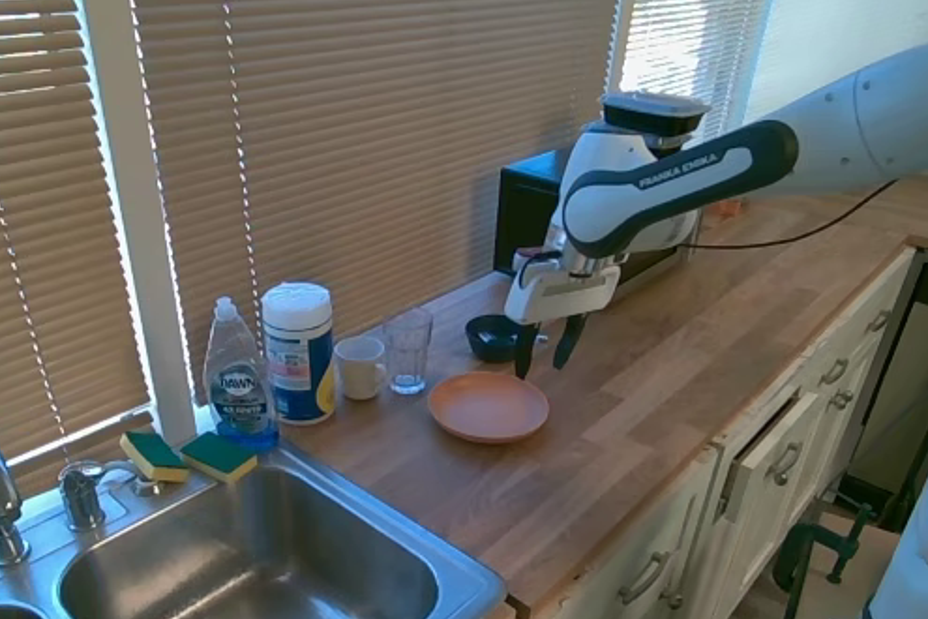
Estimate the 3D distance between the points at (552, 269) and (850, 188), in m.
0.344
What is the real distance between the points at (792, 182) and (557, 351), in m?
0.448
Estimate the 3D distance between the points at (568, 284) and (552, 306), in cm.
3.9
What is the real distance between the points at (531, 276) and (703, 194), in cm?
25.6
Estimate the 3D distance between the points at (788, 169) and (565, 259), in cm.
31.1
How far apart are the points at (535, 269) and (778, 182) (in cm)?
31.3
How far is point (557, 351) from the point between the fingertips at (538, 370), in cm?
4.6
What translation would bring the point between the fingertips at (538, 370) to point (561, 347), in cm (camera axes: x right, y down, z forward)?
3.6, -3.4, 1.0
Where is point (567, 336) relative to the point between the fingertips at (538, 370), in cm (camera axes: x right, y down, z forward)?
4.1, -5.0, -0.2
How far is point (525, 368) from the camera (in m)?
1.069
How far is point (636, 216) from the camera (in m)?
0.811
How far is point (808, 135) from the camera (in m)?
0.703
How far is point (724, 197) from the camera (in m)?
0.754
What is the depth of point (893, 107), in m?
0.654
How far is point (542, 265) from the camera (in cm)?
98.8
